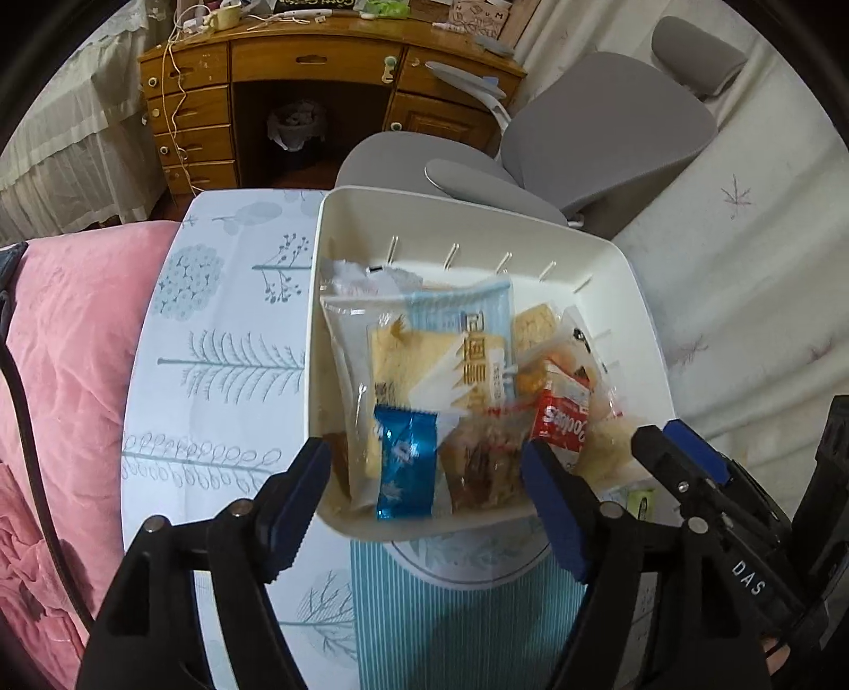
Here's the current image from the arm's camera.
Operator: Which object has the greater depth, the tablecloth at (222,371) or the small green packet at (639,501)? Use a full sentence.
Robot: Between the tablecloth at (222,371) and the small green packet at (639,501), the one lying at greater depth is the small green packet.
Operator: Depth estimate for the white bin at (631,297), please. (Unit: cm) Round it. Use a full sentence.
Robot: The white bin at (631,297) appears at a camera distance of 30 cm.
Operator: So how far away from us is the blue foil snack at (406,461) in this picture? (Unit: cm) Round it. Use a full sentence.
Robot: The blue foil snack at (406,461) is at a depth of 18 cm.
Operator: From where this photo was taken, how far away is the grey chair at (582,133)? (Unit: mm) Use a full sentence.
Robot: Along the camera's viewing axis, the grey chair at (582,133) is 476 mm out.
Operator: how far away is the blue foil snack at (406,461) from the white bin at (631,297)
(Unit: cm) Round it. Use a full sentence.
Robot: distance from the white bin at (631,297) to the blue foil snack at (406,461) is roughly 29 cm
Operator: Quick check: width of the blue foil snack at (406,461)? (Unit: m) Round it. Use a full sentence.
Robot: The breadth of the blue foil snack at (406,461) is about 0.03 m.
